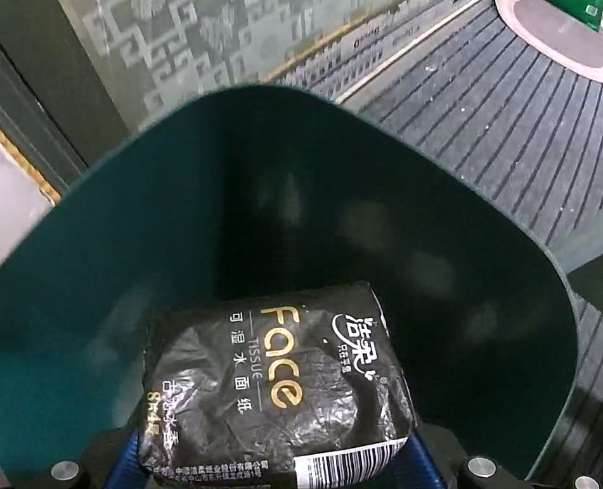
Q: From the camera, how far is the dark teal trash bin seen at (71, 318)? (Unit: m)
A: Approximately 0.194 m.
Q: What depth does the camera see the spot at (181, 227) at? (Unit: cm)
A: About 24.0 cm.
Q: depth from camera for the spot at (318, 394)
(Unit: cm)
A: Roughly 9.3 cm from the viewpoint.
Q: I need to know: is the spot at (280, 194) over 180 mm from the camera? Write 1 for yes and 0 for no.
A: 1
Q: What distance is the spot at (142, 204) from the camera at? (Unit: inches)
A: That's 8.0 in.
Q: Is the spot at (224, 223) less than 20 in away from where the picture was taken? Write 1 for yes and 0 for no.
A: 1
